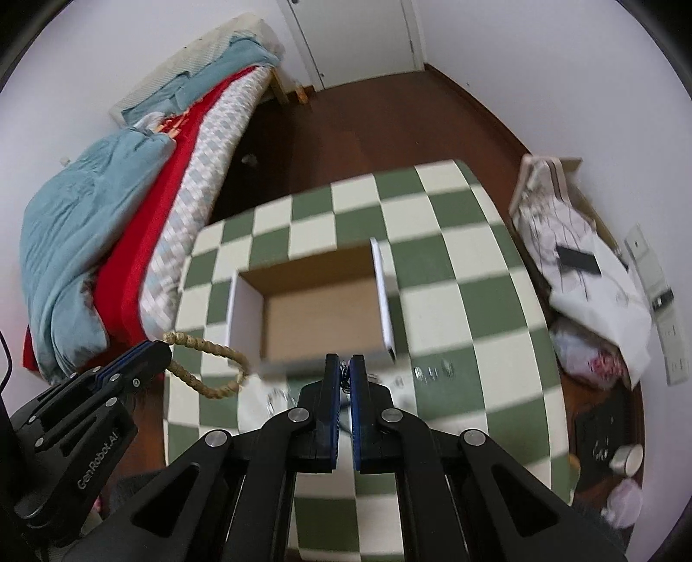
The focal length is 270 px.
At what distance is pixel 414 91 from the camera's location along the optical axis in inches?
55.27

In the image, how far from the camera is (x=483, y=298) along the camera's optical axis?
0.975ft

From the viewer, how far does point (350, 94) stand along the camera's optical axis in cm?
157.7

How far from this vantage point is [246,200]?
1232 mm

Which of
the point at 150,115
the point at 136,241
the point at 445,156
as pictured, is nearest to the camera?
the point at 136,241

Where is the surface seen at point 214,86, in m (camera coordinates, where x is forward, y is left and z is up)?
(1.152, 0.821, 1.315)

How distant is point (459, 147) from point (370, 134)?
483mm

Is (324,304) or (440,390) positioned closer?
(440,390)

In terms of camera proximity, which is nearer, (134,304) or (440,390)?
(440,390)

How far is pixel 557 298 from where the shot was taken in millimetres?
485

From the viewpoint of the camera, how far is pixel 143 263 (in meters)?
0.46

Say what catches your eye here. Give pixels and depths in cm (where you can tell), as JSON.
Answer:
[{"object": "table", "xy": [454, 224], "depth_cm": 35.2}, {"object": "thin silver chain", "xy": [344, 371]}, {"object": "open cardboard box", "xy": [320, 316], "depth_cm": 34.3}, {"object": "bracelet", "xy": [203, 362]}]

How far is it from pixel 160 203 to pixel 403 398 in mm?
718

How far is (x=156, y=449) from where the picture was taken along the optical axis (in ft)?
2.51

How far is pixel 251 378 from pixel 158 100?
235.4 centimetres

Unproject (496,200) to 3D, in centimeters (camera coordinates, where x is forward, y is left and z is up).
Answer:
(87.8, -59.5, 36.6)

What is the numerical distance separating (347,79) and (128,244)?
6.841ft

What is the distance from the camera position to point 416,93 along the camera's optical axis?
1.39 metres
